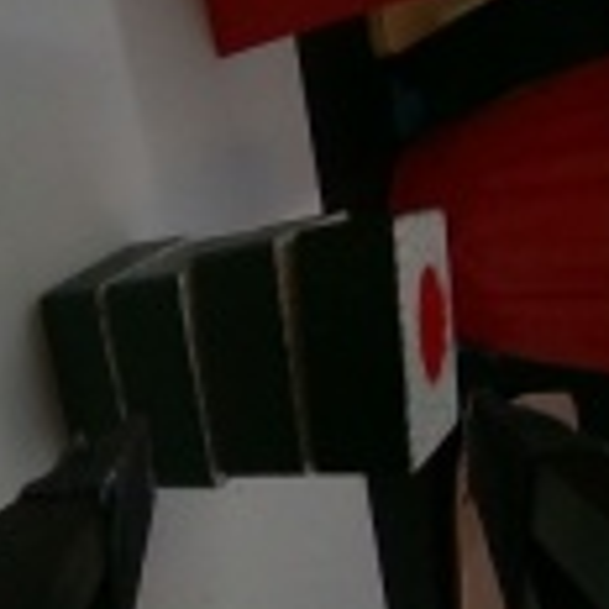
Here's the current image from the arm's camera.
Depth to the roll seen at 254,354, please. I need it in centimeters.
approximately 17.1 centimetres
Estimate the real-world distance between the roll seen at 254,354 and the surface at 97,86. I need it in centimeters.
approximately 8.0 centimetres
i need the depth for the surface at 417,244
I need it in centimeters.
approximately 16.2 centimetres
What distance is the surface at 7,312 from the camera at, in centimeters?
approximately 19.1 centimetres
